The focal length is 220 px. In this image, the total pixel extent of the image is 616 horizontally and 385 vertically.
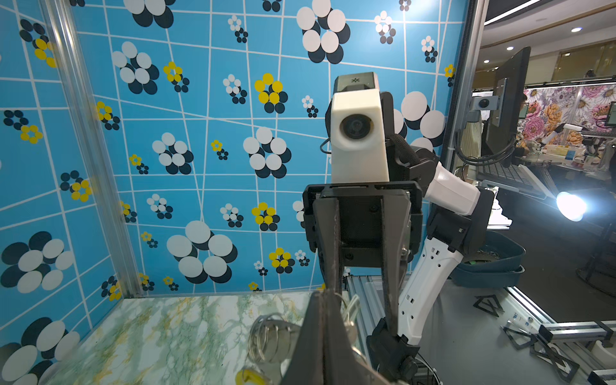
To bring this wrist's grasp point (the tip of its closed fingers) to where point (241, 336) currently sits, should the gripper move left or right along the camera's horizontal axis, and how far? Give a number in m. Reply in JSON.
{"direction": "left", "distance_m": 0.212}

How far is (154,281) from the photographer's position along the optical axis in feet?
2.379

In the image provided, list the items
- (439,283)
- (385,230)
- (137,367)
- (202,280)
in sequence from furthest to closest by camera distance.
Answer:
(202,280) > (137,367) > (439,283) > (385,230)

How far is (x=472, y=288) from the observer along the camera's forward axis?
74.2cm

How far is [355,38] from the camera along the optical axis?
0.566 meters

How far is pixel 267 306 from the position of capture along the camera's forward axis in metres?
0.655

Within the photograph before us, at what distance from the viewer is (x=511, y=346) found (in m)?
0.565

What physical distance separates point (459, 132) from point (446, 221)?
259mm

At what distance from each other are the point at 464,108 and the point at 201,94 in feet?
2.374

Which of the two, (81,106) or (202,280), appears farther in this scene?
(202,280)

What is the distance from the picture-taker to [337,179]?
0.187 meters

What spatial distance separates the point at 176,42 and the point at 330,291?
26.84 inches

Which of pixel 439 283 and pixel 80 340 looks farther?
pixel 80 340

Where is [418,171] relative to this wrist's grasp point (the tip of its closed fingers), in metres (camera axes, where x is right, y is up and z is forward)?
(0.123, 0.059, 0.176)

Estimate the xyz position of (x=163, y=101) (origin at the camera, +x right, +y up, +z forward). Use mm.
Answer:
(-422, 192, 573)

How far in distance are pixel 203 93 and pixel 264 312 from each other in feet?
1.994

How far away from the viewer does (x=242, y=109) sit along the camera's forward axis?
593 mm

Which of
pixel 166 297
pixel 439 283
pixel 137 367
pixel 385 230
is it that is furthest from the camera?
pixel 166 297

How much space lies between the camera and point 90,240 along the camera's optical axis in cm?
58.5

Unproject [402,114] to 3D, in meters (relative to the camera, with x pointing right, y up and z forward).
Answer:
(0.240, 0.178, 0.637)

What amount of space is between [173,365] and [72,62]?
0.708 metres

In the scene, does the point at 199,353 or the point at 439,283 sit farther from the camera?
the point at 199,353

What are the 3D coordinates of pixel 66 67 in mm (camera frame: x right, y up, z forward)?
(-601, 244, 506)

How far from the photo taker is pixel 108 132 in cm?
58.2

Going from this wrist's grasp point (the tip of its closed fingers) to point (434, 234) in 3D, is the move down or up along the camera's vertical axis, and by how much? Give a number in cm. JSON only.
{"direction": "down", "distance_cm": 5.2}

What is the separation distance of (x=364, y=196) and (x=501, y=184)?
24.31 inches

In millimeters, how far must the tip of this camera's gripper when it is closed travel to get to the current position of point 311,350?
32
